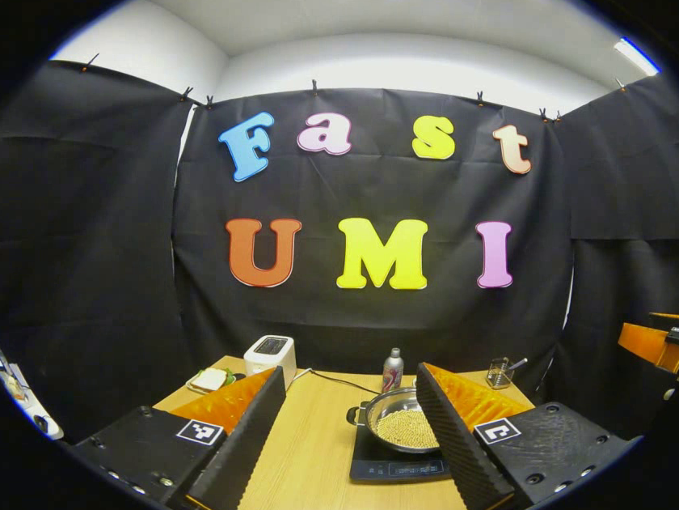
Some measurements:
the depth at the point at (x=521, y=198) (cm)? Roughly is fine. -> Depth: 82 centimetres.
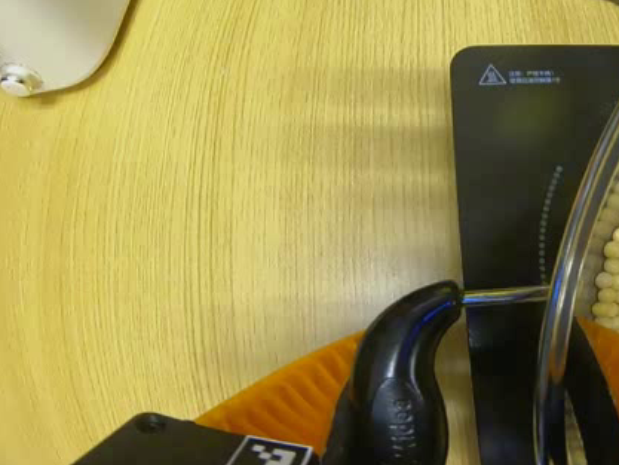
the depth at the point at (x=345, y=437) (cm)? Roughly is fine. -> Depth: 10 centimetres.
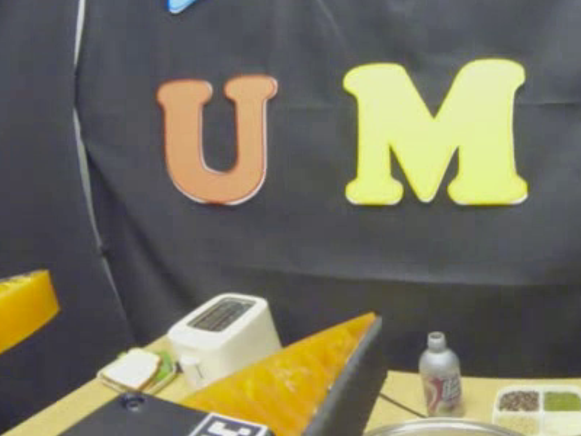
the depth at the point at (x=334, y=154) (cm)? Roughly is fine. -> Depth: 94 centimetres.
